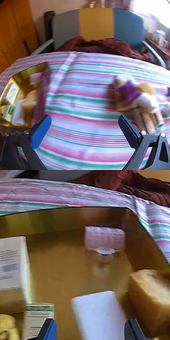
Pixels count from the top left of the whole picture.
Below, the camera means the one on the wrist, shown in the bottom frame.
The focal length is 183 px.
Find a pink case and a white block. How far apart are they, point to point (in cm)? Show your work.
Pink case: at (105, 239), depth ≈ 29.3 cm
White block: at (100, 328), depth ≈ 19.9 cm
Gap in the image plane ≈ 11.8 cm
Depth gap = 29.3 − 19.9 = 9.4 cm
Straight-line distance = √(gap in the image plane² + depth gap²) = √(11.8² + 9.4²) = 15.1 cm
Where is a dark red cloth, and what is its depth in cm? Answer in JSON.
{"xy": [154, 189], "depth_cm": 57.3}
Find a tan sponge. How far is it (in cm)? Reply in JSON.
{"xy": [156, 299], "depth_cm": 20.2}
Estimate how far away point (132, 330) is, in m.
0.101
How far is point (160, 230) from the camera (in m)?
0.392
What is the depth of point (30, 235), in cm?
32.2
